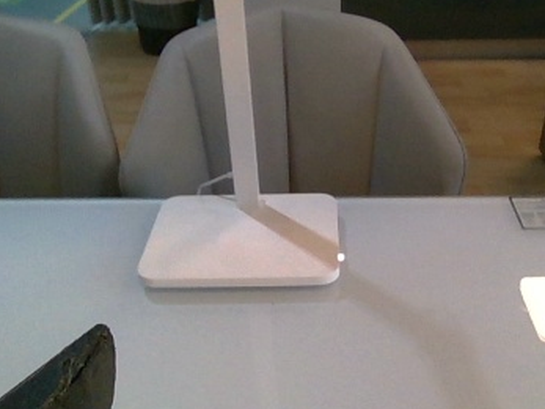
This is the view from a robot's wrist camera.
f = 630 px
**Depth reading at pixel [40, 375] in inches? No need to be exact. Leave out the unit.**
3

**Need depth of pixel [58, 375] from the camera. (Unit: inches) No need to be exact. Leave out the unit.**
3

**Need the closer of pixel [101, 145] and pixel [124, 312] to the camera.**
pixel [124, 312]

